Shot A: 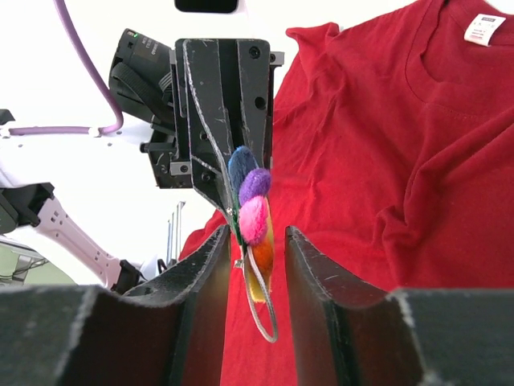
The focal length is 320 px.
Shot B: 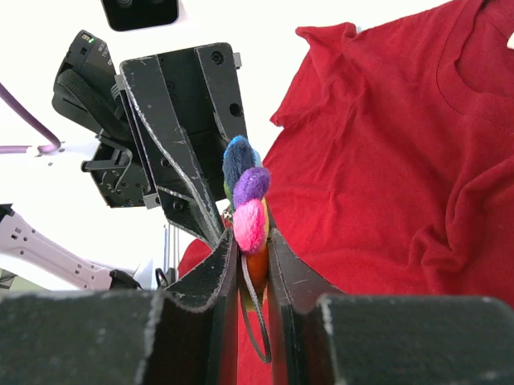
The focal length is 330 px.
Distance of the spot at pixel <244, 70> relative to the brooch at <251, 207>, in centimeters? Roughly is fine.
~64 cm
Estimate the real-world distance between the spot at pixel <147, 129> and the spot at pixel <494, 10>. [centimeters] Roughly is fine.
~30 cm
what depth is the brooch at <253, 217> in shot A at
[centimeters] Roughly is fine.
~12 cm
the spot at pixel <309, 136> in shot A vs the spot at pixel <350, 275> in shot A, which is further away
The spot at pixel <309, 136> in shot A
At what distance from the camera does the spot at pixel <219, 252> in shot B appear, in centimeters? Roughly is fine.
~11 cm
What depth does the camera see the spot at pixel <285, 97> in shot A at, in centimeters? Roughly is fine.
~52 cm
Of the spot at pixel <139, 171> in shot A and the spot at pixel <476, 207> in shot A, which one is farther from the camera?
The spot at pixel <139, 171> in shot A
